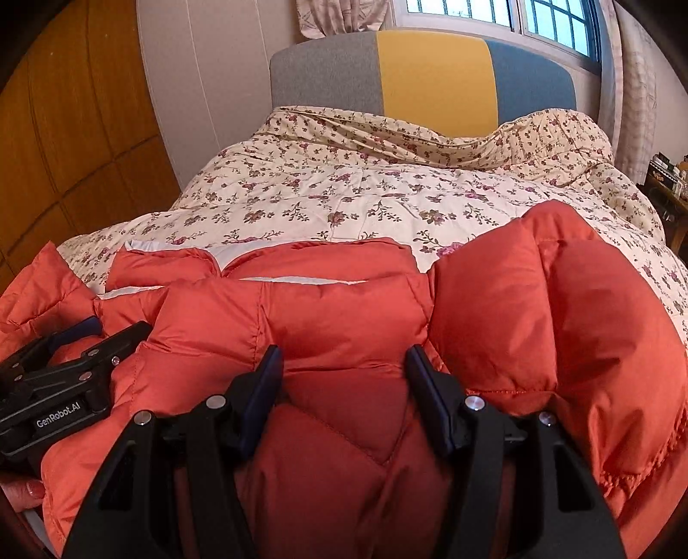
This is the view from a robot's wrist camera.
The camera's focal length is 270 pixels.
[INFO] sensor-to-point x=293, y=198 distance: 31.5cm
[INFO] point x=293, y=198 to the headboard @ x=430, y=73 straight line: 72.0cm
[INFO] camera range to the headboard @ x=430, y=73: 60.0cm
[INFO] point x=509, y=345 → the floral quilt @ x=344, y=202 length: 24.3cm
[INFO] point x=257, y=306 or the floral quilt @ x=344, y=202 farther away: The floral quilt @ x=344, y=202
